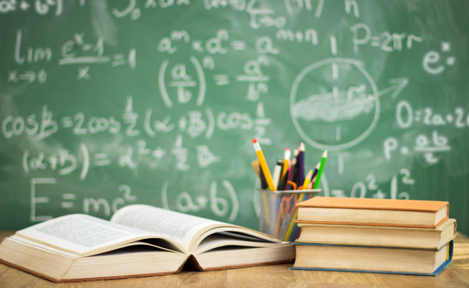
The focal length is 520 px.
Q1. Depth to the orange book cover at pixel (374,203), please.
A1. 27.5 inches

Q2. Depth to the yellow pencil at pixel (264,165), please.
A2. 32.3 inches

Q3. Depth to the spot at pixel (7,173), please.
A3. 43.0 inches

Q4. Depth to the pencil holder, please.
A4. 31.7 inches

Q5. Depth to the spot at pixel (441,149), please.
A5. 43.3 inches

Q6. Depth to the hardcover book at pixel (373,259), please.
A6. 26.6 inches

Q7. Compute the depth of the spot at pixel (108,98) in camera coordinates.
A7. 43.3 inches

